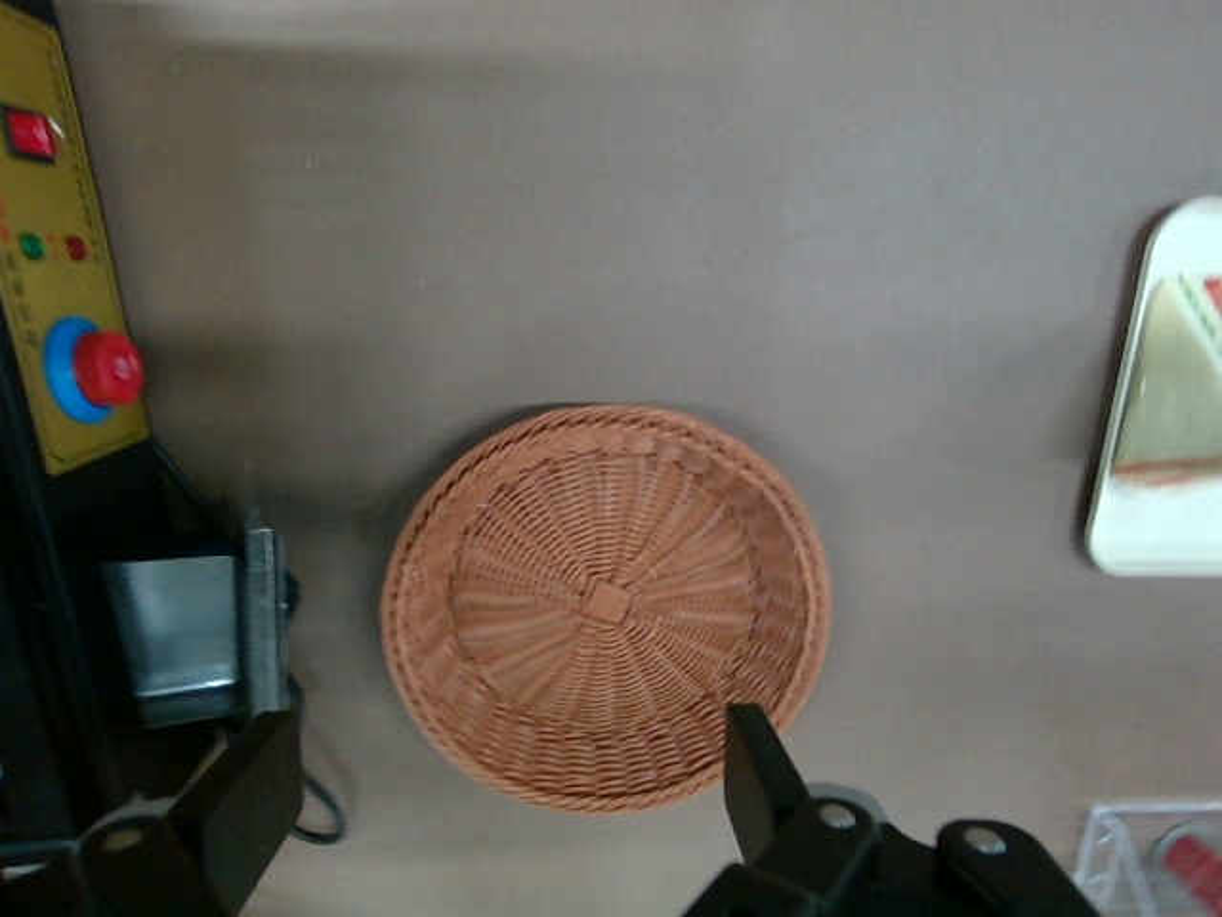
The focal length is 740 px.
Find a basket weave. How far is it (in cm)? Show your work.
Position in the image: (608, 574)
Endpoints: (434, 740), (775, 472)
Apparent span = sqrt((775 - 434)**2 + (740 - 472)**2) = 434 px
Real span ~ 28.8 cm
Depth = focal length * real span / apparent span = 740 * 28.8 / 434 = 49.1 cm
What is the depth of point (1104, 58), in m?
0.47
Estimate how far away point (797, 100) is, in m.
0.46
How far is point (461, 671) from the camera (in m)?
0.52
